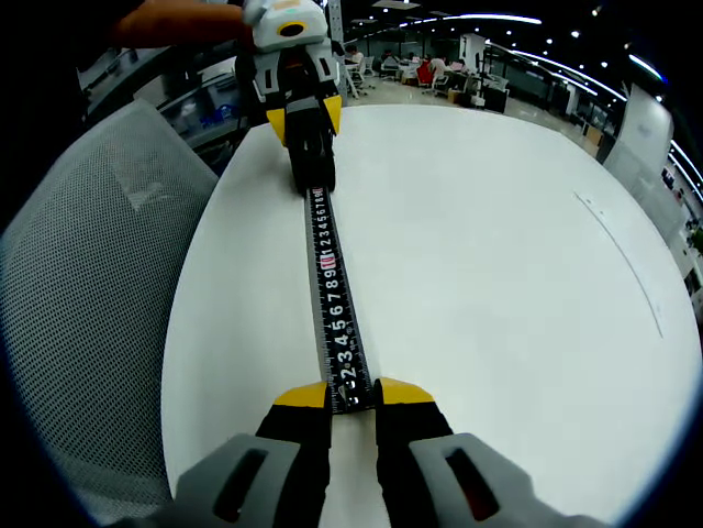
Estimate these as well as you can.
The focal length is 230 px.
Input: The point at [537, 372] vs the point at [450, 198]: is the first one farther from the camera?
Output: No.
Input: The point at [419, 206] vs the point at [360, 422]: is the first one farther from the camera?
Output: Yes.
Input: The point at [368, 154] vs the point at [165, 215]: is the first one farther from the camera?
Output: Yes.
Input: Range to the point at [248, 373]? Tell me briefly.
Output: Roughly 5.1 in.
Input: Tell me how far it is between the point at [368, 154] and the point at [419, 206]. Tell me briefly.
Output: Around 5.3 in.
